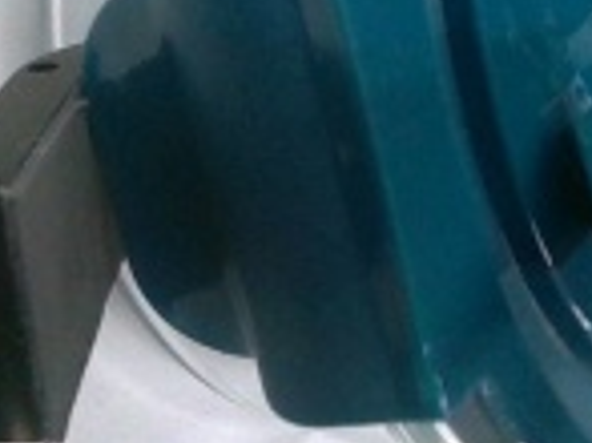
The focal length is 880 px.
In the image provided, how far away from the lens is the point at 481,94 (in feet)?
0.30

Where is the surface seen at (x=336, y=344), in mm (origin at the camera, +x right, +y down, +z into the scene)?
(4, 12, 88)

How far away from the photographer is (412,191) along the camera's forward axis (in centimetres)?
8.4

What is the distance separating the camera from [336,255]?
8.5 cm

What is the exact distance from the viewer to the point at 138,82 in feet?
0.31

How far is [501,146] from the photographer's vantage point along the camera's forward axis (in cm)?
9.5

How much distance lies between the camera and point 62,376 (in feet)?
0.28

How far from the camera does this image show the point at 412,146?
8.4 centimetres

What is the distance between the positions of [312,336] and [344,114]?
0.076 feet

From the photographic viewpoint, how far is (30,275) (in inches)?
3.10

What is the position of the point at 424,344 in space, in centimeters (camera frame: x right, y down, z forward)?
(1.2, 1.2, 8.5)

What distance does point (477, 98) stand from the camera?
92mm

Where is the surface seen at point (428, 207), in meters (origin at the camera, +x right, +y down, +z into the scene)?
(0.013, -0.002, 0.086)
